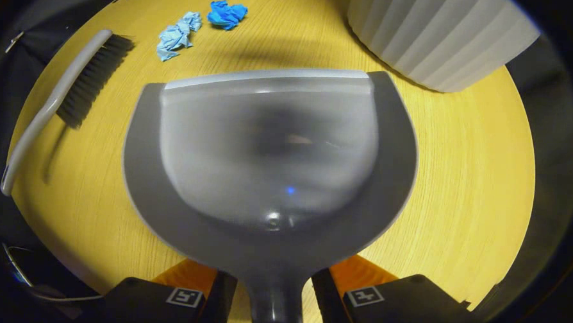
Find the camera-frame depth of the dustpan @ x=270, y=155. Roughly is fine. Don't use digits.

Sixteen centimetres

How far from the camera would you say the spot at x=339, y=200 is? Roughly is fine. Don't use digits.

Fifteen centimetres

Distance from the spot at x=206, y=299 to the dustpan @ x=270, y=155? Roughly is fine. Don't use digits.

Twelve centimetres

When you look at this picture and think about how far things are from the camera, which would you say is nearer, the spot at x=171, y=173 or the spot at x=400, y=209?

The spot at x=400, y=209

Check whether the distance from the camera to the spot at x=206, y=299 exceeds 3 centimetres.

Yep

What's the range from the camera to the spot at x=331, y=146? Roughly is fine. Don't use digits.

Sixteen centimetres

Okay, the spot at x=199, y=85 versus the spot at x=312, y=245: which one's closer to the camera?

The spot at x=312, y=245

